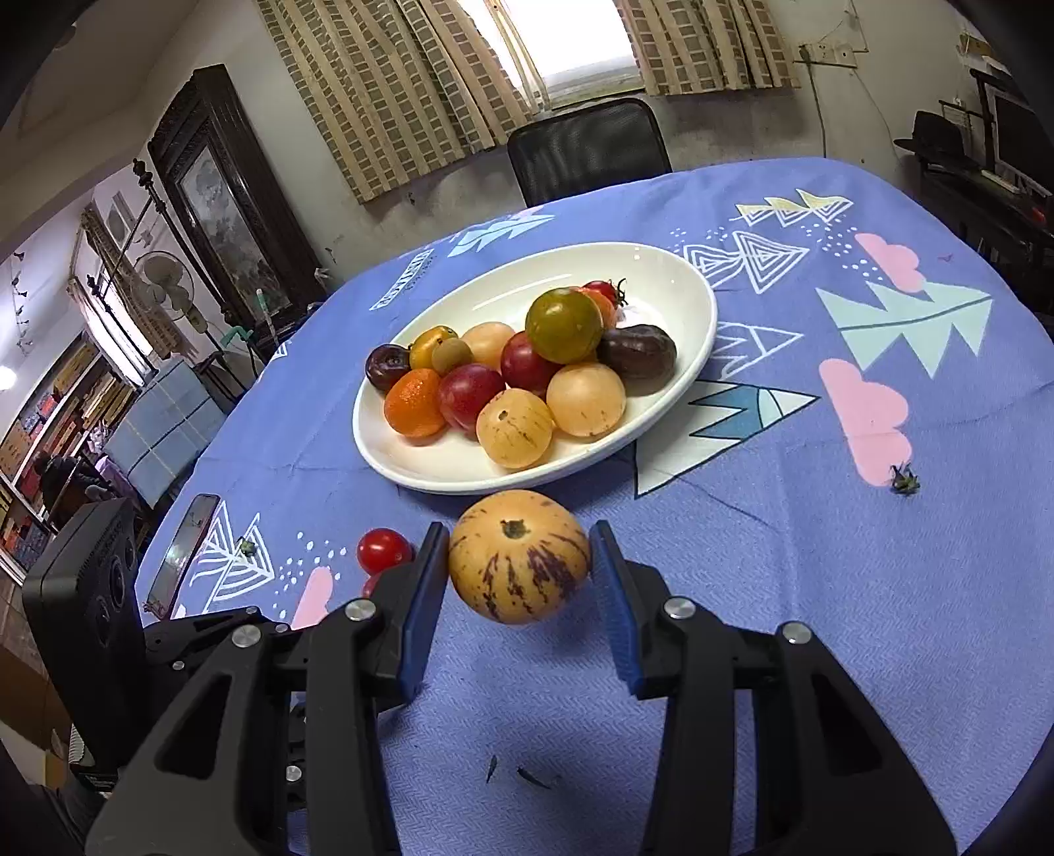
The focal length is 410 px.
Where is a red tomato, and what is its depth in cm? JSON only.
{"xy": [382, 548], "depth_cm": 19.2}
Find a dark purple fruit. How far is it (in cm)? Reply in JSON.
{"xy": [389, 361], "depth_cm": 29.3}
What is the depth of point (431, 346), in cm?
27.4
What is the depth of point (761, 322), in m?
0.23
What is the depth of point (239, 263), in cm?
136.7
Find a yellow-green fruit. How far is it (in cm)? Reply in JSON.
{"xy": [518, 563], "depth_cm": 10.5}
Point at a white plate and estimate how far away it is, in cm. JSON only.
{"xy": [667, 292], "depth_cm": 25.9}
